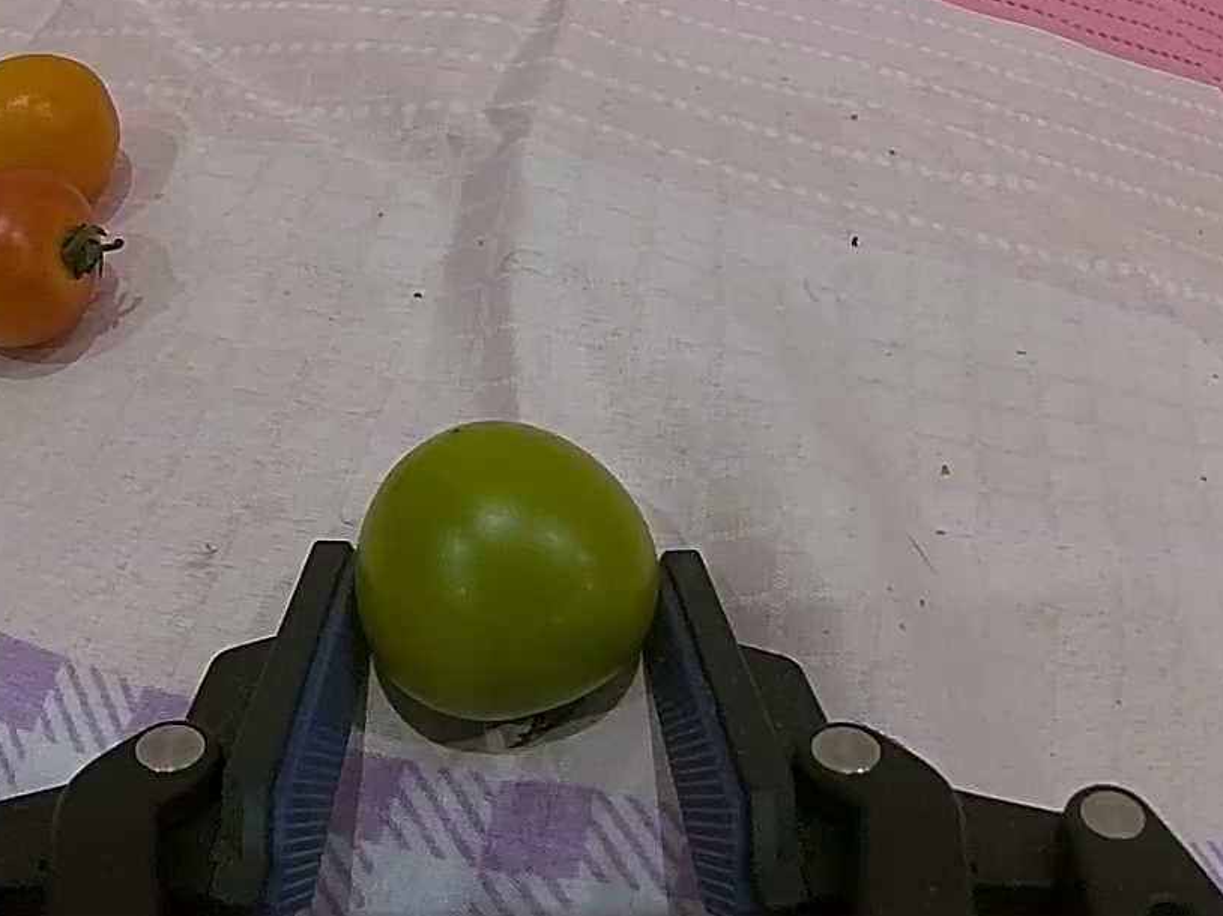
Prompt: Seen in the photo, is the green tomato at (x=505, y=553) positioned left or right of the orange tomato at (x=29, y=113)?
Response: Right.

Prompt: For grasp planning: is the width of the green tomato at (x=505, y=553) more than 1.8 in?
Response: No.

Prompt: What is the depth of the green tomato at (x=505, y=553) relative to the orange tomato at (x=29, y=113), as seen from the camera: farther or closer?
Response: Closer.

Prompt: Moving the green tomato at (x=505, y=553) horizontally to reach the red-orange tomato at (x=12, y=256): right or left?
Response: Left.

Prompt: To be placed on the red-orange tomato at (x=12, y=256), does the green tomato at (x=505, y=553) have to go down or up in the frame?
Response: Up.

Prompt: Looking from the orange tomato at (x=29, y=113) in the image, is the red-orange tomato at (x=12, y=256) up or down?
Response: Down.

